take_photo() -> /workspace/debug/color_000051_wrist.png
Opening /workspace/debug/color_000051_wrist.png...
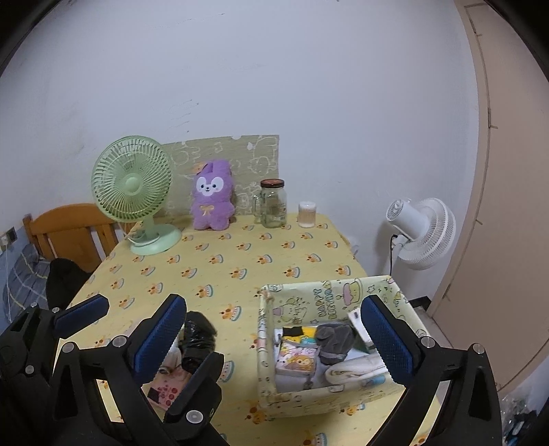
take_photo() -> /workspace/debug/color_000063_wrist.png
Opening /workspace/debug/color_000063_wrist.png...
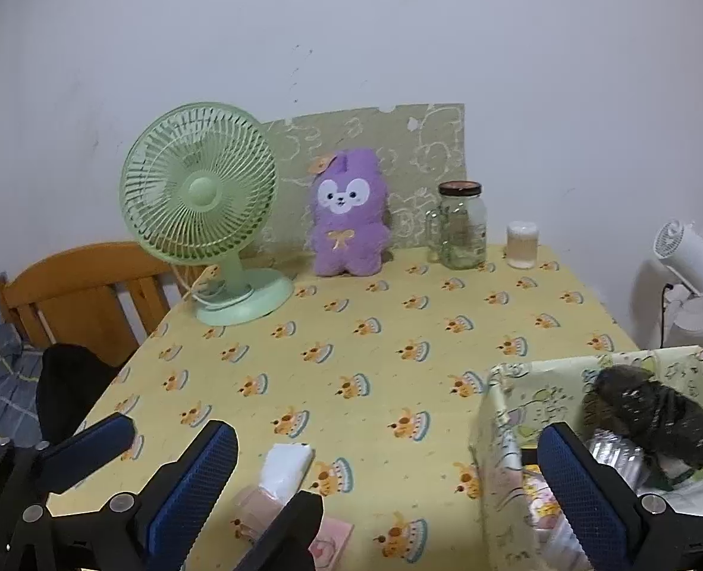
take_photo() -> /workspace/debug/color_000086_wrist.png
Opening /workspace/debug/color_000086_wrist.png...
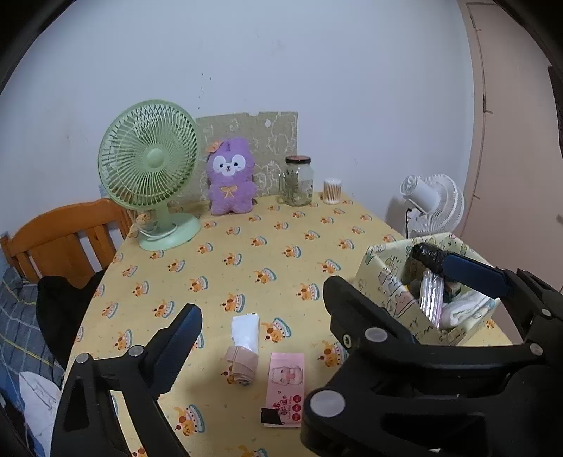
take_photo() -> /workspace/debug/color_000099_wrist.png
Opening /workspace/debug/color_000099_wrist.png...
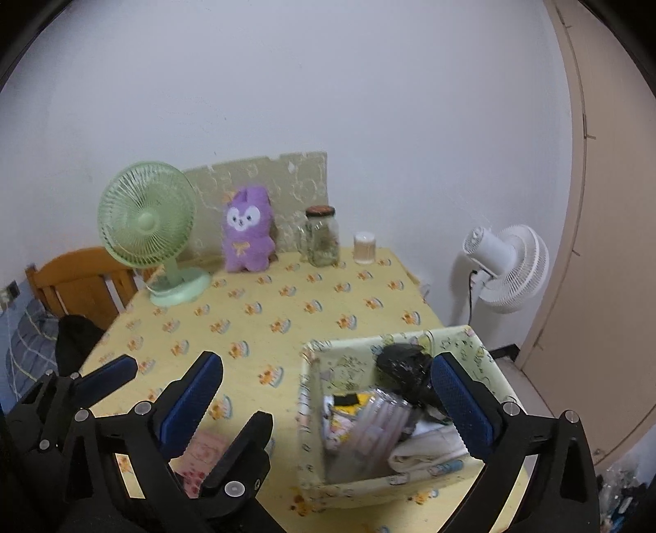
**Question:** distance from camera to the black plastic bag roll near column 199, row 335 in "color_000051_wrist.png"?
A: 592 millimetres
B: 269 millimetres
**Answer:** B

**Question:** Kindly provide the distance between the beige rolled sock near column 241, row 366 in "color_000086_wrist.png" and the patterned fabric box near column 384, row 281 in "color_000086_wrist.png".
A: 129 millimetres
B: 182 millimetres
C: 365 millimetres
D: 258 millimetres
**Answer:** B

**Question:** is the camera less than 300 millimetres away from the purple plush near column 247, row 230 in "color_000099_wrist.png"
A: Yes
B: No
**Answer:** B

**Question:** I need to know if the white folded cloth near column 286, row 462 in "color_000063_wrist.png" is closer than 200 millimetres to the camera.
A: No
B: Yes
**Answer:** A

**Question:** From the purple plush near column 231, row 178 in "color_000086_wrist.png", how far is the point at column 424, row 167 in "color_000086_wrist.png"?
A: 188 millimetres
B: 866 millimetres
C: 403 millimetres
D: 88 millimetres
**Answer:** B

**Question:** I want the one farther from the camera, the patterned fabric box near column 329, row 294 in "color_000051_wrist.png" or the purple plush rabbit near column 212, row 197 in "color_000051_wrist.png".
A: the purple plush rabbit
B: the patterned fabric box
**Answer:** A

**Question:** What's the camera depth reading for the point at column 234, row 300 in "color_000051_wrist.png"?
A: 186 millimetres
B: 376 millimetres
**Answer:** B

